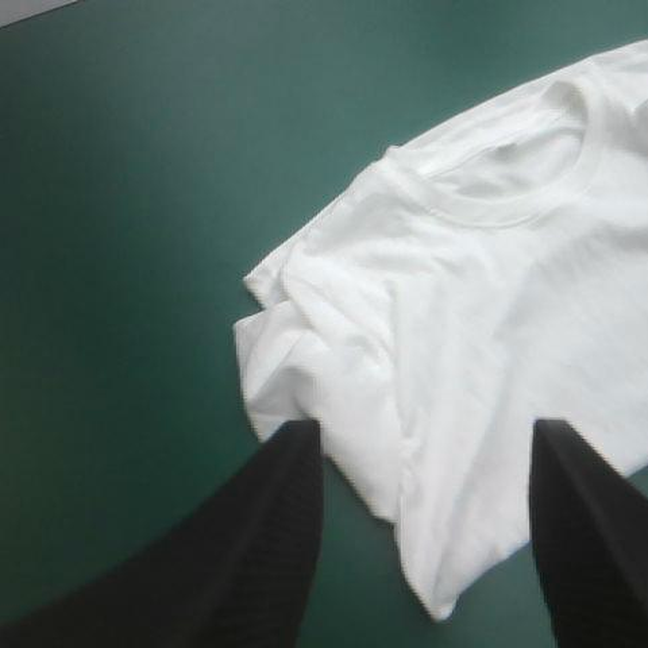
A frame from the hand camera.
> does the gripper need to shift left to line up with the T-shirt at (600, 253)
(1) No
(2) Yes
1
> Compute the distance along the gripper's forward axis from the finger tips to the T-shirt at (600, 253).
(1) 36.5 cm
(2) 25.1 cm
1
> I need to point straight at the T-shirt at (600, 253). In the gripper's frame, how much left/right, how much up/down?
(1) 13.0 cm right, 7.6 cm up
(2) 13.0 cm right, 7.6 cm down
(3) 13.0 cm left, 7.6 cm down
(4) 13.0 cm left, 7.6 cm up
2
